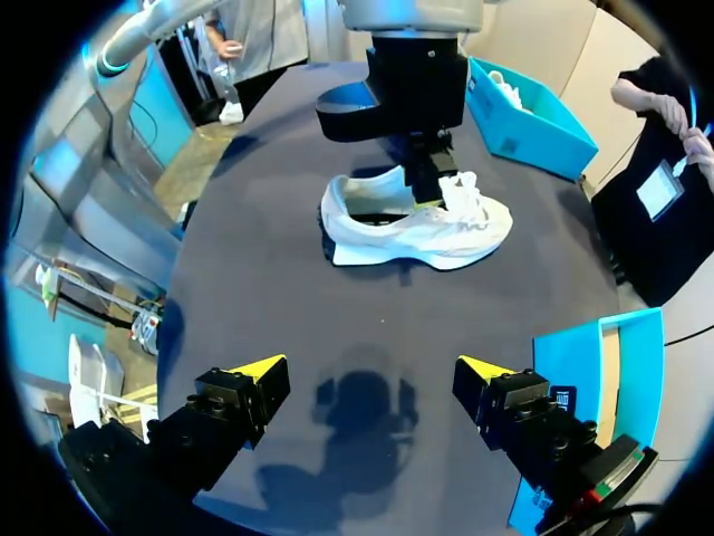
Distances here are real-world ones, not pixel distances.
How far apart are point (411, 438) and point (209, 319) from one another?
1.142 ft

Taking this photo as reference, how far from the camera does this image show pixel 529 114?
1.032 ft

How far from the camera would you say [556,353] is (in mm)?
276

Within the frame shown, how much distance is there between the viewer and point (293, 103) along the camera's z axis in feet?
1.686

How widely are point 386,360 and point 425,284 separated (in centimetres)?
12.0

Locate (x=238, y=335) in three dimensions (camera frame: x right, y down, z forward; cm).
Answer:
(-19.9, 9.0, 29.9)

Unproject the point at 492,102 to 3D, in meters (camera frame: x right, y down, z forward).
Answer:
(0.279, -0.402, 0.384)

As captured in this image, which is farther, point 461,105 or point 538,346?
point 538,346

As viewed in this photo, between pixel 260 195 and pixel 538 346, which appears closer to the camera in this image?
pixel 538 346

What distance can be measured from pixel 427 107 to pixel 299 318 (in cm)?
29.0

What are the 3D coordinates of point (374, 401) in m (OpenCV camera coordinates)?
(0.002, 0.165, 0.275)

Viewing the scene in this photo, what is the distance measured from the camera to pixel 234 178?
15.99 inches

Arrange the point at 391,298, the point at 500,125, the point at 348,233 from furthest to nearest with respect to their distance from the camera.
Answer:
the point at 500,125
the point at 391,298
the point at 348,233

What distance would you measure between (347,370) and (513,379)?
0.830ft

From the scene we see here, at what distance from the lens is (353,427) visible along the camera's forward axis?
26.1 cm

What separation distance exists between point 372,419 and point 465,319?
0.189m

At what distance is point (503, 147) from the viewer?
42.0 cm

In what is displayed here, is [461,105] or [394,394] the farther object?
[394,394]

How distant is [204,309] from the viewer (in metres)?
0.309

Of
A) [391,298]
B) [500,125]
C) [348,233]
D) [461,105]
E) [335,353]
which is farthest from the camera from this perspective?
[500,125]

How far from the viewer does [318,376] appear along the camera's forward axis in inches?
11.22

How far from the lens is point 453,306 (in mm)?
321

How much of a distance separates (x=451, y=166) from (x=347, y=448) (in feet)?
1.111
